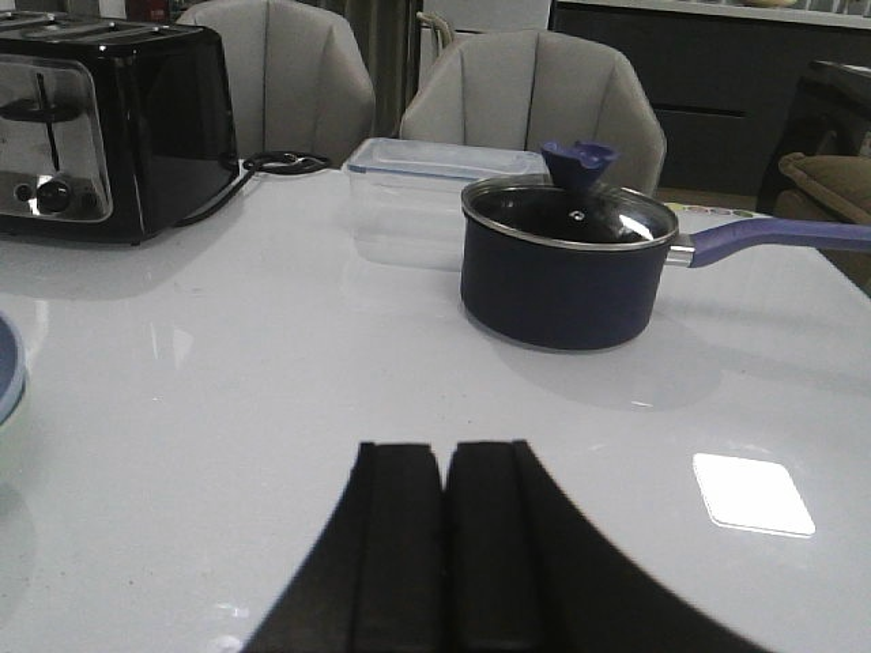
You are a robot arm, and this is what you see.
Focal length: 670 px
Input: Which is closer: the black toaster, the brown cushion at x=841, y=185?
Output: the black toaster
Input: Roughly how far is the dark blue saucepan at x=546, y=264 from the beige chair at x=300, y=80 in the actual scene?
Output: approx. 1254 mm
